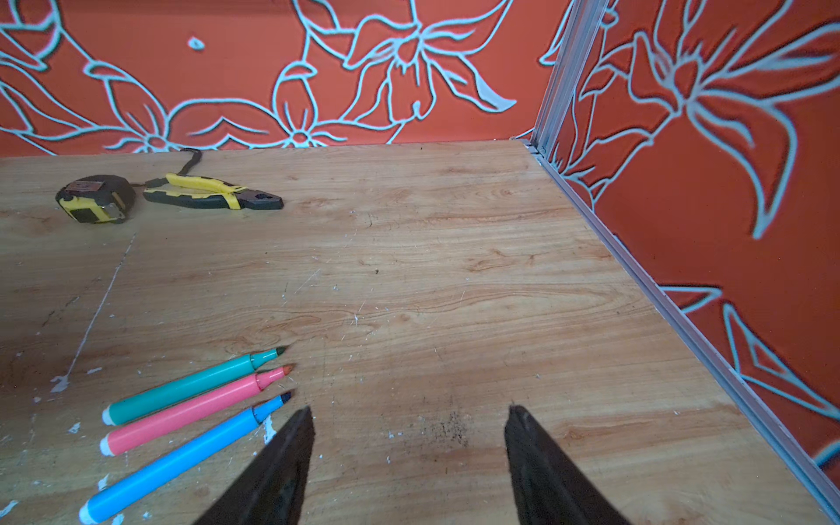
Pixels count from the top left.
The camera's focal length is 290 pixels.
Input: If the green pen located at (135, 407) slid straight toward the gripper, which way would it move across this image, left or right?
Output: right
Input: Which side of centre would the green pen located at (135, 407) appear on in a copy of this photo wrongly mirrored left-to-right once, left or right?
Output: right
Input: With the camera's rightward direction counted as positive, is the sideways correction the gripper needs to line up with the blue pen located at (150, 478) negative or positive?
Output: negative
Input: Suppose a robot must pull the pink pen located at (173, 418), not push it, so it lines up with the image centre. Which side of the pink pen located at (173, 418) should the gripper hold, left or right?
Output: right
